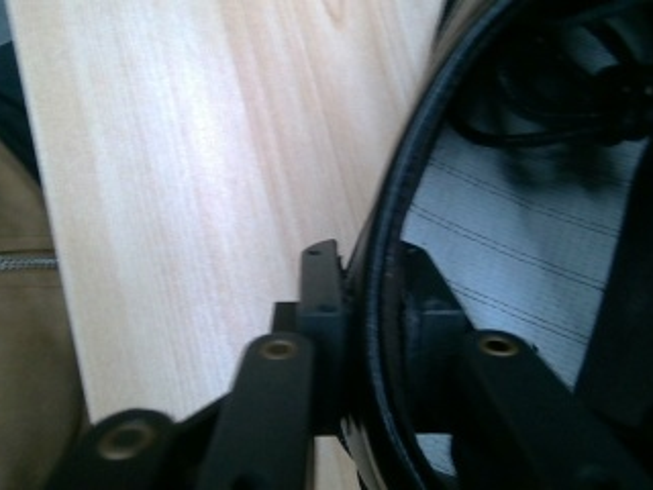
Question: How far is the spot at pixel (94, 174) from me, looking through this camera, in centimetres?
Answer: Approximately 17.6 cm.

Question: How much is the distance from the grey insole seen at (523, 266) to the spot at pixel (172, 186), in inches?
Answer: 5.5 in

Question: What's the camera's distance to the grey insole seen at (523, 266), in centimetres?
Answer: The grey insole seen at (523, 266) sits about 17.2 cm away.

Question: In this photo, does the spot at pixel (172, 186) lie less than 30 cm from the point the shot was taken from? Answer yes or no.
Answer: yes

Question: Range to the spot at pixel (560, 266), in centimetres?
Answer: I'd estimate 17.2 cm.

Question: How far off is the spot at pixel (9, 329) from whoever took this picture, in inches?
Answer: Maybe 7.3 in.

